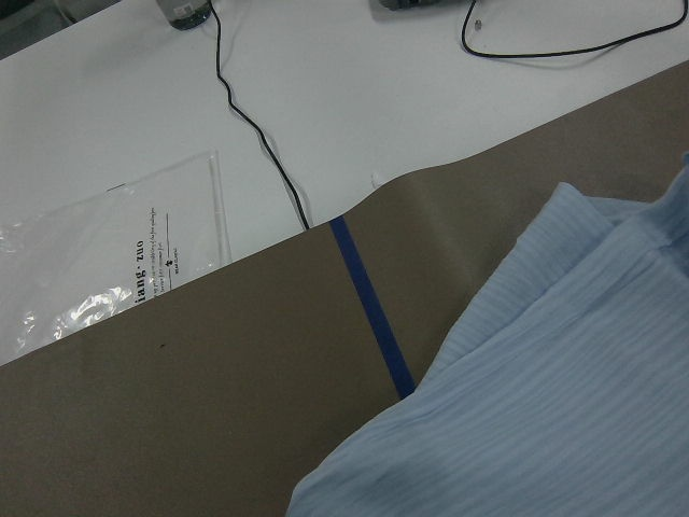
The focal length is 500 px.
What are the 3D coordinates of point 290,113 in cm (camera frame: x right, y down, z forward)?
(-6.2, -16.8, 56.8)

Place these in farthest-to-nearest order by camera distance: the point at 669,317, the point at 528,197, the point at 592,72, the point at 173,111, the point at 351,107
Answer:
1. the point at 173,111
2. the point at 351,107
3. the point at 592,72
4. the point at 528,197
5. the point at 669,317

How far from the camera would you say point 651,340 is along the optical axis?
0.238 metres

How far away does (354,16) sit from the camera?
62.7 centimetres

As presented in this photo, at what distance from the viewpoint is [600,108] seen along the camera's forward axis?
324 mm

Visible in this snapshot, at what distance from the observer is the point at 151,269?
0.501 metres

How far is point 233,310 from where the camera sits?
32.3 cm

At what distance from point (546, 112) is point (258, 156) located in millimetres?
294

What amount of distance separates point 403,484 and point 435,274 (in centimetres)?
11.8

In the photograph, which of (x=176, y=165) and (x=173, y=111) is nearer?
(x=176, y=165)

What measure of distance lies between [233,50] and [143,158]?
0.194m

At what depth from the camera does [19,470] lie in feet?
1.002

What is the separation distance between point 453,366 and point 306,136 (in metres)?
0.364

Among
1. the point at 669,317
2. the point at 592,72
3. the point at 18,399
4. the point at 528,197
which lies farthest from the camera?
the point at 592,72

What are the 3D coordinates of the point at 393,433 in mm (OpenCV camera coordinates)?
(23, 82, 238)

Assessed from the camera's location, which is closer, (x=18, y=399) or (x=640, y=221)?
(x=640, y=221)

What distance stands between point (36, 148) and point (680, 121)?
0.721 metres

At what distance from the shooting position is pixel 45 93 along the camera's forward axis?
2.407ft

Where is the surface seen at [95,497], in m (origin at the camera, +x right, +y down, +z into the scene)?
(-0.142, 0.134, 0.284)

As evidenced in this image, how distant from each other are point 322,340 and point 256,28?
1.744ft

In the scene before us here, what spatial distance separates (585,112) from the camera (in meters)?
0.325

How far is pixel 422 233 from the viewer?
311 mm

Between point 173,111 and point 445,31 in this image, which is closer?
point 445,31
